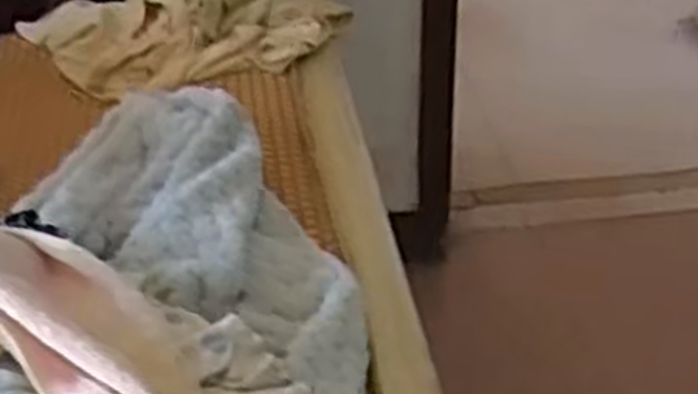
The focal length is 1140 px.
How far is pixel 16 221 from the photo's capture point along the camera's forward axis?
2.797 ft

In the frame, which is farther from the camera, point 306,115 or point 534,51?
point 534,51

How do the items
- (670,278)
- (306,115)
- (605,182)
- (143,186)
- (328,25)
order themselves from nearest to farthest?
1. (143,186)
2. (306,115)
3. (328,25)
4. (670,278)
5. (605,182)

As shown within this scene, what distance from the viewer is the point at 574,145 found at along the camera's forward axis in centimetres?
239.5

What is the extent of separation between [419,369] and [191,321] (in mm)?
204

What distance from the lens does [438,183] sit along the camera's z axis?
6.495 ft

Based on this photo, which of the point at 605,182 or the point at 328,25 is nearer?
the point at 328,25

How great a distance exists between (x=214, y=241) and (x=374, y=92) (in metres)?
0.99

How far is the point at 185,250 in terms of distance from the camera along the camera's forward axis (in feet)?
3.03

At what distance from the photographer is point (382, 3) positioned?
1835 millimetres

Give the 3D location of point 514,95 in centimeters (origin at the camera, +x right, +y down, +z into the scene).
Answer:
(33.9, -20.8, 246.3)

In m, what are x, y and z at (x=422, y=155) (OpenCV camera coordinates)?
(0.121, -0.067, 1.962)

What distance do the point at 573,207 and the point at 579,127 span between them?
27.7 cm

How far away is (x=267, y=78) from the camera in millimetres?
1313

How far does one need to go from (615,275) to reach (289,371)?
133.1cm

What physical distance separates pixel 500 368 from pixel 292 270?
118.7 centimetres

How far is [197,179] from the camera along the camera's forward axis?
1025 mm

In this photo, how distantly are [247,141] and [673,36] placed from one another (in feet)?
5.47

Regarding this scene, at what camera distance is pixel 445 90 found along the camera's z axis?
1945mm

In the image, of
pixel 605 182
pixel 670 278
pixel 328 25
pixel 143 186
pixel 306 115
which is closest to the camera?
pixel 143 186

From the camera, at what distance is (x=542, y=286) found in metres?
2.10

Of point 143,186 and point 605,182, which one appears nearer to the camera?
point 143,186

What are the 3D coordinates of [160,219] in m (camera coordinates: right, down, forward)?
(-0.159, 0.019, 0.954)
